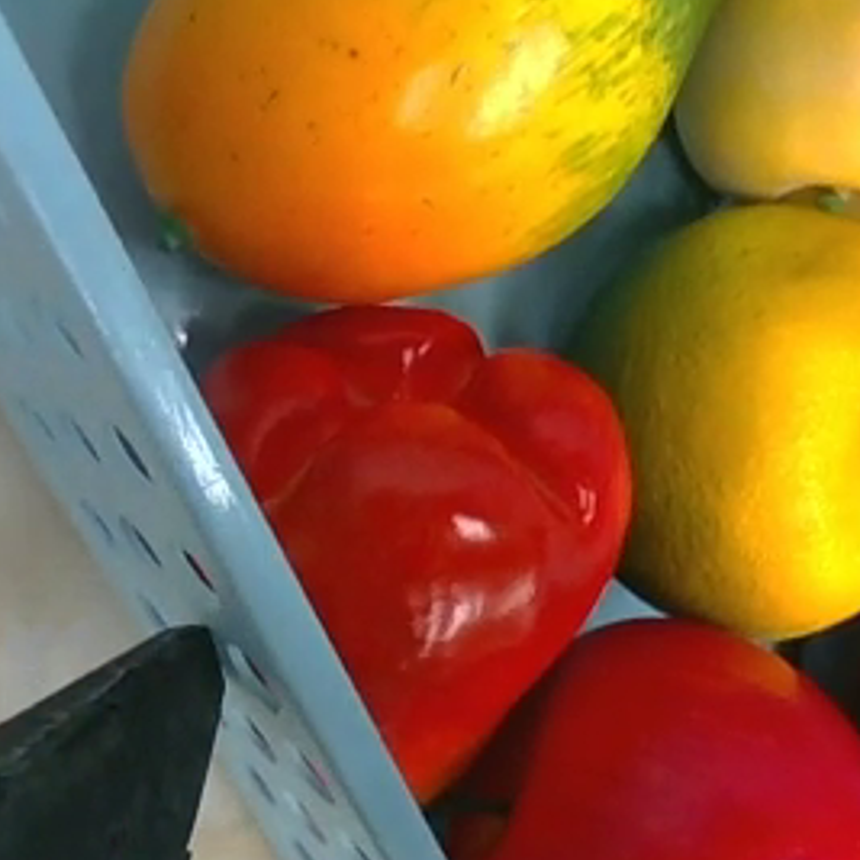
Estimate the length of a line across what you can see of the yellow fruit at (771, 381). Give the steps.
Physical size ≈ 7.0 cm
Edges: (731, 207), (827, 624)
Size in pixels = sqrt((827 - 731)^2 + (624 - 207)^2) = 428 px
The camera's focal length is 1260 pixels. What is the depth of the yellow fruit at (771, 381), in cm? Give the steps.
Distance = focal length * physical size / size in pixels = 1260 * 7.0 / 428 = 20.6 cm
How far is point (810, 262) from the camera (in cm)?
19.8
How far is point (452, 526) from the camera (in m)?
0.154
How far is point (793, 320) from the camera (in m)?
0.192
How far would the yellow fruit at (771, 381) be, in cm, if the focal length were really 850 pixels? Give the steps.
Distance = focal length * physical size / size in pixels = 850 * 7.0 / 428 = 13.9 cm
